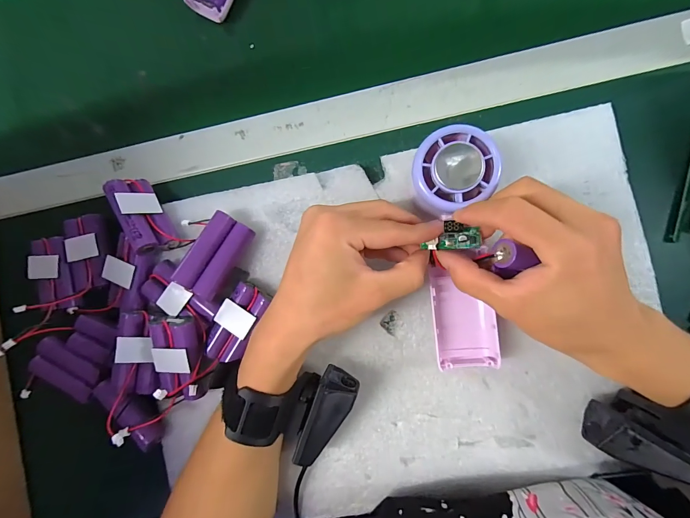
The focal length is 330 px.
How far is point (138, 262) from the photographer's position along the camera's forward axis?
0.904 feet

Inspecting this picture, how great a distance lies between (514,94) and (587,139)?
6.6cm

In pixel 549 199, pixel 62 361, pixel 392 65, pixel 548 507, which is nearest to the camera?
pixel 549 199

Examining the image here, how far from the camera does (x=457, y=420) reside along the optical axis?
0.252 m

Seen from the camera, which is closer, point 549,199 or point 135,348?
point 549,199

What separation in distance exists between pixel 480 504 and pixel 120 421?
27.3 centimetres

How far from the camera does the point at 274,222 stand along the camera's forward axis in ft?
0.916

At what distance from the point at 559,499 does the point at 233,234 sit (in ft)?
0.961

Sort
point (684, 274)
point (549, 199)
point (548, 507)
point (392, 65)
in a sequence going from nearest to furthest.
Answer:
point (549, 199) < point (548, 507) < point (684, 274) < point (392, 65)

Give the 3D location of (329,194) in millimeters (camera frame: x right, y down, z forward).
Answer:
(-13, -54, 275)

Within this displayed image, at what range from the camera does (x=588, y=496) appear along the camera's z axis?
206 millimetres

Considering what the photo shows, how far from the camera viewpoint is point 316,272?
0.193m

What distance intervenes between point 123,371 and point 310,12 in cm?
82.0

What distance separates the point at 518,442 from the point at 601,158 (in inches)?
8.84

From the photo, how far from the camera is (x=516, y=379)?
250 mm

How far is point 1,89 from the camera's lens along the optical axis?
574 mm

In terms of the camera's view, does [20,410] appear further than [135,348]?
Yes

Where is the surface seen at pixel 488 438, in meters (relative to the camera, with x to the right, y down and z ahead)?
(0.109, 0.136, 0.248)

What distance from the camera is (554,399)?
0.804 ft

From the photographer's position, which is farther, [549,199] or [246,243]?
[246,243]

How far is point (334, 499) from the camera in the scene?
0.861ft

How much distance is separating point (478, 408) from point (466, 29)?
800mm

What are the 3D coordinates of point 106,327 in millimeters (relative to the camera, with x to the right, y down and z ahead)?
(-211, 61, 288)
